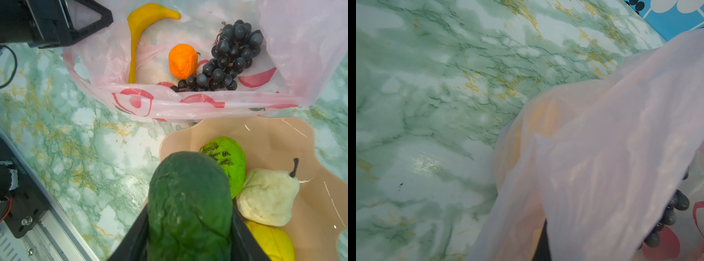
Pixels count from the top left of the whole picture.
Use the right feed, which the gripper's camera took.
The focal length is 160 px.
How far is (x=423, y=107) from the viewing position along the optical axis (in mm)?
159

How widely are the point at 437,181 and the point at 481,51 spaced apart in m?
0.13

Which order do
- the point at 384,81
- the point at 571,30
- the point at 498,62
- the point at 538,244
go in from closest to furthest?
the point at 538,244, the point at 384,81, the point at 498,62, the point at 571,30

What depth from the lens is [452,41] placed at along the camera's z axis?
178mm

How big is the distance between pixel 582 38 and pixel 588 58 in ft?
0.12

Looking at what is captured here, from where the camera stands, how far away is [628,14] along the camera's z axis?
30.9cm

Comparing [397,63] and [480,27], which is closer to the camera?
[397,63]

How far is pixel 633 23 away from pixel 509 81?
321 millimetres

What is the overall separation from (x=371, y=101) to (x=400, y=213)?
0.279 feet

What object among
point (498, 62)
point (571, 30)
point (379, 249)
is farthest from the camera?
point (571, 30)

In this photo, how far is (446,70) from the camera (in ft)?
0.56

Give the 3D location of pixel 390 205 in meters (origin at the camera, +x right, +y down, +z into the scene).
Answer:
(-0.100, 0.051, 0.139)

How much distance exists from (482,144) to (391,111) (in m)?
0.07

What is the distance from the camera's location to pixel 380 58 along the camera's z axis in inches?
6.18

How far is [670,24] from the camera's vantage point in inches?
13.51

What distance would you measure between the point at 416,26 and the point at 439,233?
0.18 metres

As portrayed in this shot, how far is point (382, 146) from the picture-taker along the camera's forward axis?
5.72 inches

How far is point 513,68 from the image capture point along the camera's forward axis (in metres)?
0.19

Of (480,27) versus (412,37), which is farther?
(480,27)

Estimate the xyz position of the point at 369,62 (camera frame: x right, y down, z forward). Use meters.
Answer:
(-0.132, -0.054, 0.154)

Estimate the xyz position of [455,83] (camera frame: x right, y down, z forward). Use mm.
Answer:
(-72, -44, 171)

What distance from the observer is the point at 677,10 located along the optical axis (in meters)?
0.32

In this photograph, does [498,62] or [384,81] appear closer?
[384,81]
